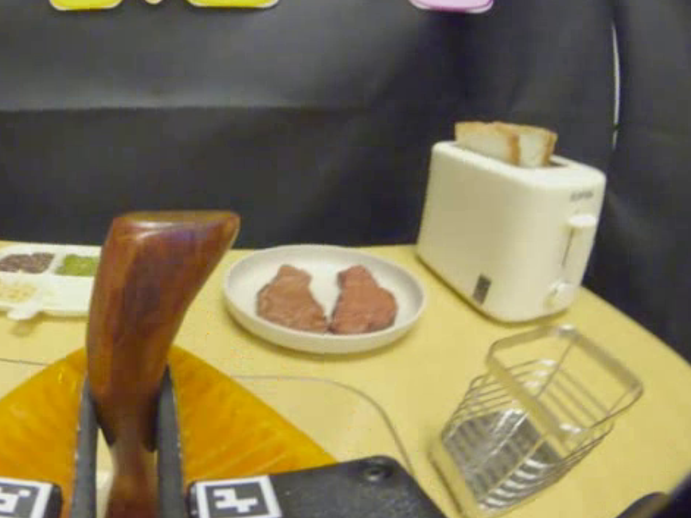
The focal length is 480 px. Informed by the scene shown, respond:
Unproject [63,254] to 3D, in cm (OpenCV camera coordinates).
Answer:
(-31.8, 0.2, 47.6)

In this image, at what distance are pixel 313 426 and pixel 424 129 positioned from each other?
0.595 m

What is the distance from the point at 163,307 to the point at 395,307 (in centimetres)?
39.2

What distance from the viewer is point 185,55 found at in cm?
57.6

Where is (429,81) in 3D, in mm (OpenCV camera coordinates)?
(160, -307, 732)

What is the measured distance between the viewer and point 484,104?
2.617ft

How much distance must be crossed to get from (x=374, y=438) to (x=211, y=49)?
1.910 feet

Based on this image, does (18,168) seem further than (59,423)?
Yes

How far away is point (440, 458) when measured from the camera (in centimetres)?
28.4

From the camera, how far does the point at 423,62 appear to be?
2.343 ft

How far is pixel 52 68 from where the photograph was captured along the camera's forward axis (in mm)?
509

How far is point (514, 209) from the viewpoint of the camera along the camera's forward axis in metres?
0.436

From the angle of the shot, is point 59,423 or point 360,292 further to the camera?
point 360,292

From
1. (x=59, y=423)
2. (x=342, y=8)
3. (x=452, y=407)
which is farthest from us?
(x=342, y=8)

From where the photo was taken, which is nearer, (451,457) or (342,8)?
(451,457)

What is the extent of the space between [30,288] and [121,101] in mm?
342

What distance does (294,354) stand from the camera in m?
0.394

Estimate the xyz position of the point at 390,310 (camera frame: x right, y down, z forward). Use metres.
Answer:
(0.047, 0.056, 0.462)

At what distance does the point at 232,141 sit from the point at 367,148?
0.712 ft

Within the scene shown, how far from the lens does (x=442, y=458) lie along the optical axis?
0.283m

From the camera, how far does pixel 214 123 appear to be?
0.630m

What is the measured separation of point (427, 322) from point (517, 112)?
0.566 metres

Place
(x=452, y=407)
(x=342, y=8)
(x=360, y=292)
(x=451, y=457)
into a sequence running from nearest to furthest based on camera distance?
(x=451, y=457), (x=452, y=407), (x=360, y=292), (x=342, y=8)
